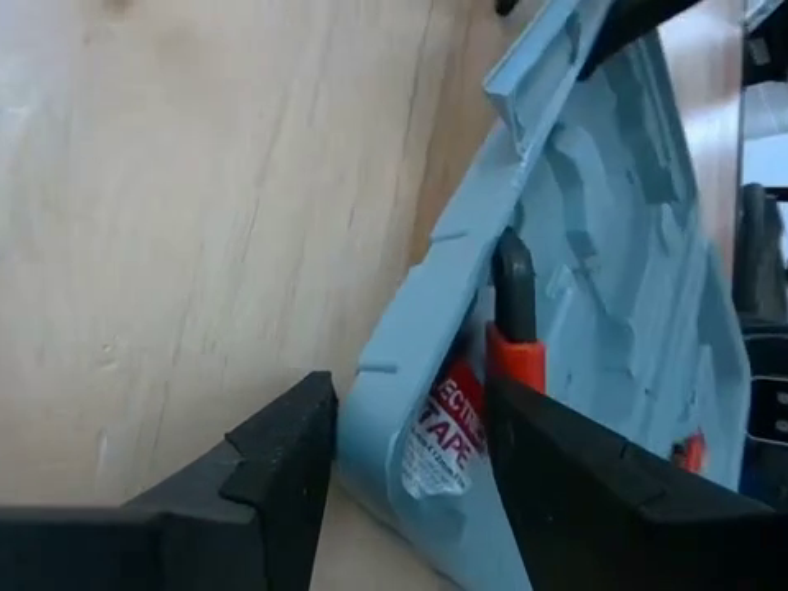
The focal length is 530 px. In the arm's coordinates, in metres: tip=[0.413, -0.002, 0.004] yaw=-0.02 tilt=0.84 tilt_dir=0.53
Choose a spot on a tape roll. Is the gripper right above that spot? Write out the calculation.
Tape roll: pixel (452, 430)
Where the gripper would land: (409, 394)
Gap right in the image ≈ 0.010 m
Gap up in the image ≈ -0.008 m
Image right, in the arm's axes = (cos(yaw), sin(yaw)) = (cos(-0.02), sin(-0.02)) = (1.000, -0.020)
Image up, in the arm's axes = (-sin(yaw), cos(yaw)) = (0.020, 1.000)
Move = gap right × image right + gap up × image up = 0.010 × (1.000, -0.020) + (-0.008) × (0.020, 1.000) = (0.010, -0.008) m
Target = tip + move = (0.413, -0.002) + (0.010, -0.008) = (0.423, -0.010) m
Distance to move = √(0.010² + (-0.008)²) = 0.013 m
Lined up (within 0.02 m)? 0.013 < 0.02, so yes
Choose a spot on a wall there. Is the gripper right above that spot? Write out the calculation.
Wall there: pixel (381, 409)
Where the gripper would land: (409, 394)
Gap right in the image ≈ -0.016 m
Gap up in the image ≈ 0.000 m
Image right, in the arm's axes = (cos(yaw), sin(yaw)) = (cos(-0.02), sin(-0.02)) = (1.000, -0.020)
Image up, in the arm's axes = (-sin(yaw), cos(yaw)) = (0.020, 1.000)
Move = gap right × image right + gap up × image up = -0.016 × (1.000, -0.020) + 0.000 × (0.020, 1.000) = (-0.016, 0.000) m
Target = tip + move = (0.413, -0.002) + (-0.016, 0.000) = (0.397, -0.002) m
Distance to move = √((-0.016)² + 0.000²) = 0.016 m
Lined up (within 0.02 m)? 0.016 < 0.02, so yes
